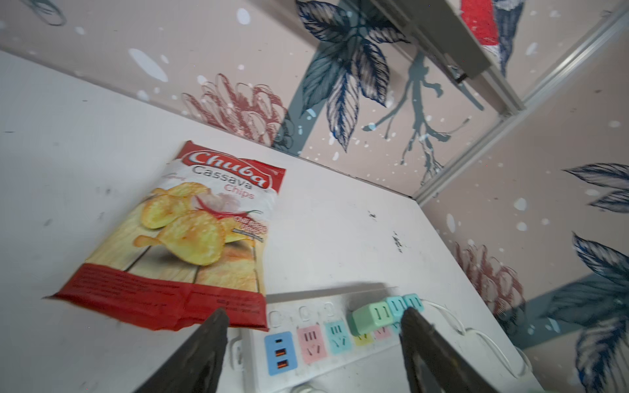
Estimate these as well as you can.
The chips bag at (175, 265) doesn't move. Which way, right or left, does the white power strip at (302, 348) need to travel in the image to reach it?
left
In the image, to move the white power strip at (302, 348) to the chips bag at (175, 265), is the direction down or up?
up
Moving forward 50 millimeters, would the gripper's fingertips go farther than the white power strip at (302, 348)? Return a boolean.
False
